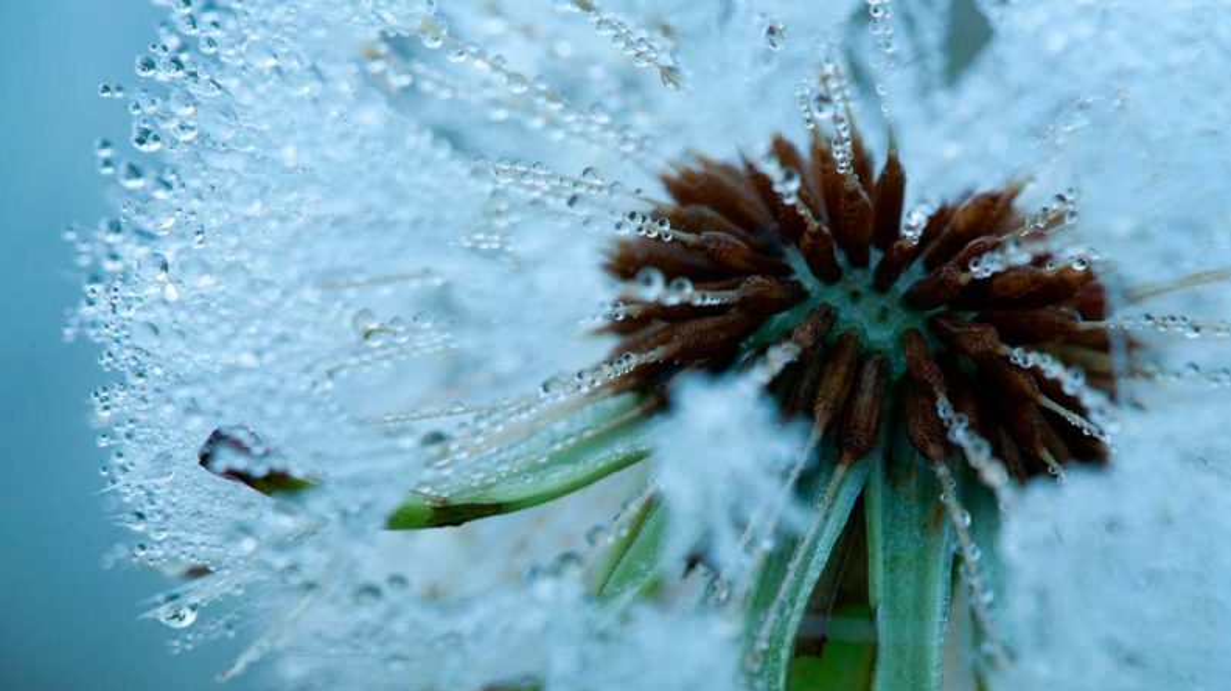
Report the depth value at the green sepal at (x=908, y=654). I need it in cm. A rough figure will do.
around 7 centimeters
Under 4 centimeters from the camera, the dark brown spike at (x=664, y=261)?
nope
How far away does the brown seed at (x=863, y=412) sit from the point where this was shot? I need it in cm. A rough figure will do.
around 7 centimeters
Compute the depth of the seed cluster at (x=875, y=309) in camera coordinates. I need it in cm. A rough figure will do.
around 8 centimeters
How far away from the viewer does the spot at pixel (x=749, y=312) sit? I need it in cm. A rough figure will do.
around 8 centimeters
Find the depth of the spot at pixel (x=920, y=642). I need it in cm. A rough figure will do.
around 7 centimeters
